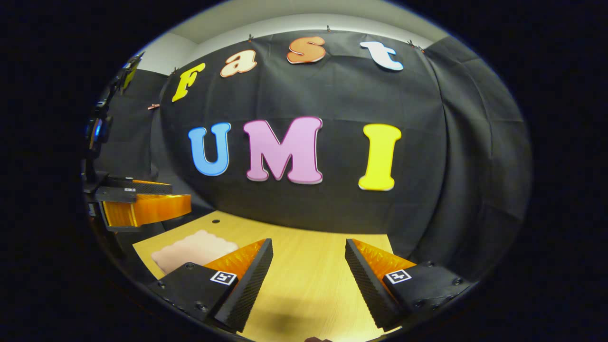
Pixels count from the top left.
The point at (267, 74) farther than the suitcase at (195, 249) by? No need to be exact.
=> 0.08 m
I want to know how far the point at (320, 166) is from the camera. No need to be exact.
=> 0.63 m
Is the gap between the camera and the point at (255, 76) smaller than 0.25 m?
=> no
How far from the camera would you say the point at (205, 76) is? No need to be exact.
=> 0.61 m
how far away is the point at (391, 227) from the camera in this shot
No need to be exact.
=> 0.63 m
